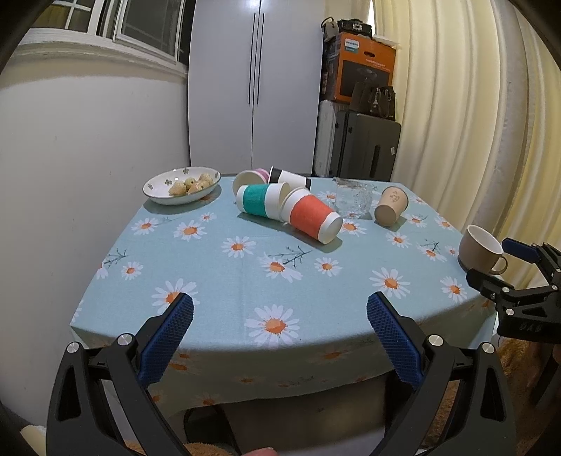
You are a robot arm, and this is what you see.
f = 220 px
Input: Which one is closer up, the spot at pixel (363, 144) or the spot at pixel (263, 132)?
A: the spot at pixel (363, 144)
B: the spot at pixel (263, 132)
Output: A
Input: Which one is closer up, the spot at pixel (307, 382) or the spot at pixel (173, 127)?
A: the spot at pixel (307, 382)
B: the spot at pixel (173, 127)
Output: A
Input: Which one is closer up, the spot at pixel (297, 346) or the spot at pixel (310, 309)?
A: the spot at pixel (297, 346)
B: the spot at pixel (310, 309)
Output: A
Input: From the camera, how far is the spot at pixel (265, 364)?
A: 5.1 inches
B: 15.2 inches
C: 8.9 inches
Output: C
Input: how far between the spot at pixel (263, 132) and the spot at pixel (310, 309)
A: 103.6 inches
B: 297.7 inches
C: 175.6 inches
D: 61.1 inches
Output: D
